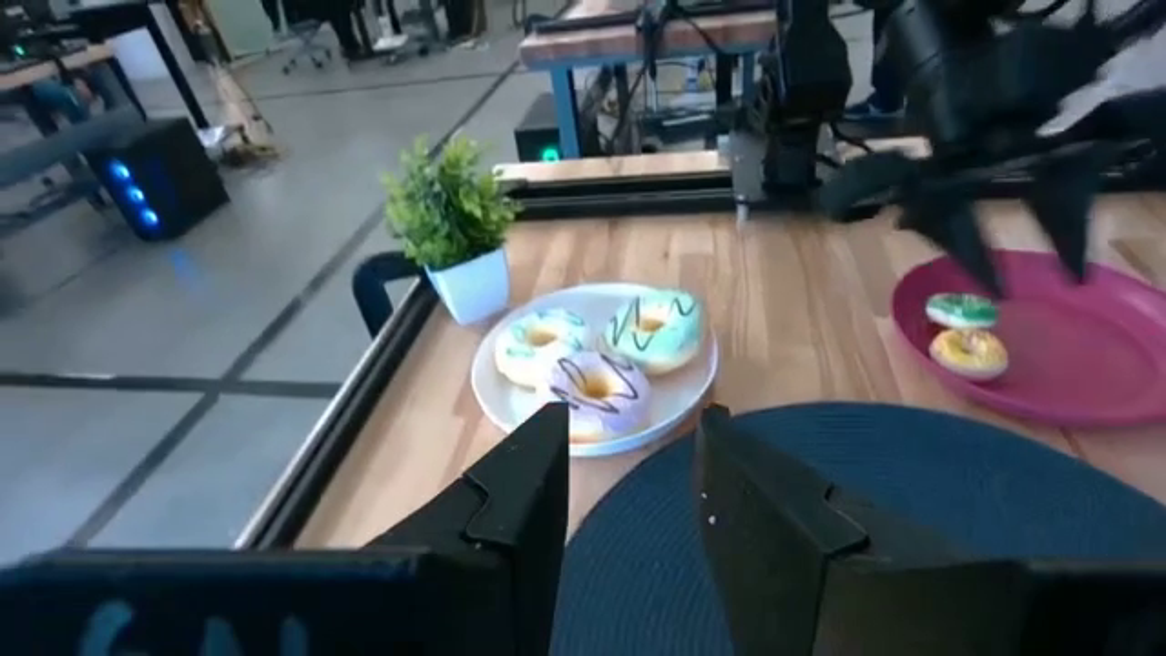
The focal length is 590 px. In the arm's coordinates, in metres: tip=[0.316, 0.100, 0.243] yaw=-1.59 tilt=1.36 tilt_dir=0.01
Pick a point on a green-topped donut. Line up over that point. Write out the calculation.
Green-topped donut: at (961, 316)
Where the gripper would land: below the image
Gap right in the image ≈ 0.246 m
Gap up in the image ≈ 0.303 m
Image right, in the arm's axes = (cos(yaw), sin(yaw)) = (cos(-1.59), sin(-1.59)) = (-0.019, -1.000)
Image up, in the arm's axes = (-sin(yaw), cos(yaw)) = (1.000, -0.019)
Move = gap right × image right + gap up × image up = 0.246 × (-0.019, -1.000) + 0.303 × (1.000, -0.019) = (0.298, -0.252) m
Goal = tip + move = (0.316, 0.100) + (0.298, -0.252) = (0.614, -0.152) m
Distance to move = √(0.298² + (-0.252)²) = 0.390 m
Lined up to begin with (within 0.02 m)? 0.390 ≥ 0.02, so no
